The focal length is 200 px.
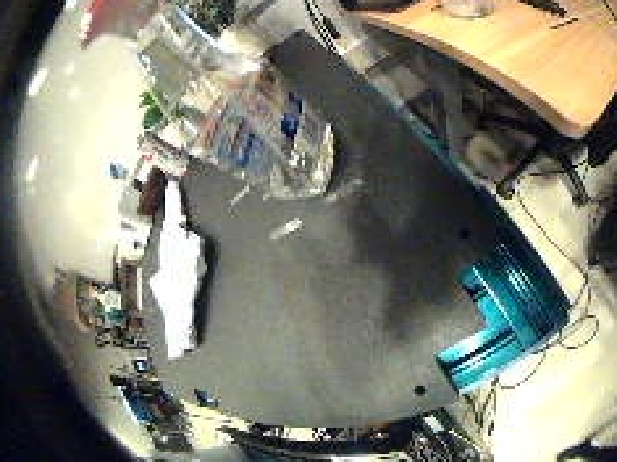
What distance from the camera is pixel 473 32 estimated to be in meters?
0.120

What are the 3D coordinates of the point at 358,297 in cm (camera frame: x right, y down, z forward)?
(3.9, 5.8, 16.3)

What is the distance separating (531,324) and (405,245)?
0.124 m

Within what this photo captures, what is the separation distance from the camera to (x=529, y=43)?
63 mm

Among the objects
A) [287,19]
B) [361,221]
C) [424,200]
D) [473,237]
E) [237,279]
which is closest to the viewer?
[473,237]

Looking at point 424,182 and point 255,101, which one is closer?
point 255,101

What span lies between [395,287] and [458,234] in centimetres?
6.4

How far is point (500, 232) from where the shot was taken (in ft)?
0.336

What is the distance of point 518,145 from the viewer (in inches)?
21.17

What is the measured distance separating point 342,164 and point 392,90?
2.946ft

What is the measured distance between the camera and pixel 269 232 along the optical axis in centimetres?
25.0

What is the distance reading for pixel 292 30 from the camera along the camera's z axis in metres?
0.492

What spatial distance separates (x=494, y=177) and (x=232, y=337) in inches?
43.08

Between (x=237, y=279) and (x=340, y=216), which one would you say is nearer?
(x=340, y=216)

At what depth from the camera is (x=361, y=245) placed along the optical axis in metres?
0.170

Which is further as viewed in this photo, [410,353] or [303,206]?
[303,206]

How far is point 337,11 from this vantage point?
0.427 meters

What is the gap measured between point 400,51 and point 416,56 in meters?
0.095

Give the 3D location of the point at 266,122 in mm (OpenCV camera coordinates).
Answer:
(-34, -74, 129)

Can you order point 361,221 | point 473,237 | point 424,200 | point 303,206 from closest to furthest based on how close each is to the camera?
point 473,237 < point 424,200 < point 361,221 < point 303,206

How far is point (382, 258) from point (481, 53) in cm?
29.1

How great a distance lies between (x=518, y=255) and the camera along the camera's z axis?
0.302 ft

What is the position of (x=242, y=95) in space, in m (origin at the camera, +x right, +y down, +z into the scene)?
(-0.049, -0.083, 0.111)
